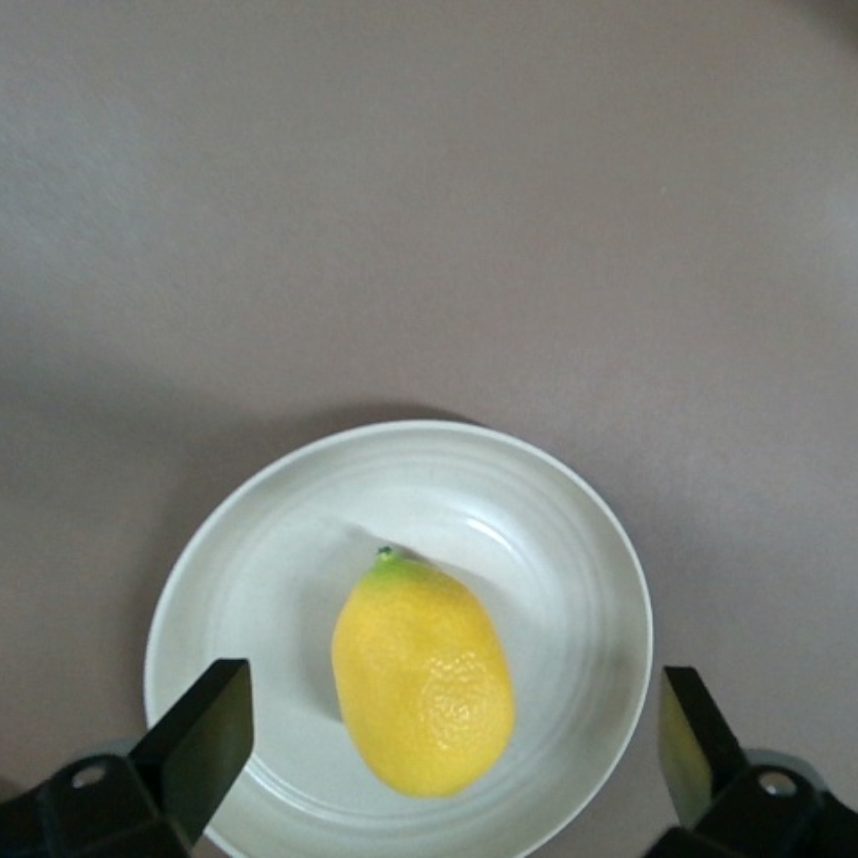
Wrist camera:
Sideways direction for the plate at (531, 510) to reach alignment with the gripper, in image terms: left.
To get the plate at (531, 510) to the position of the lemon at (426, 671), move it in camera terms 3.7 cm left, 4.7 cm down and 5.3 cm back.
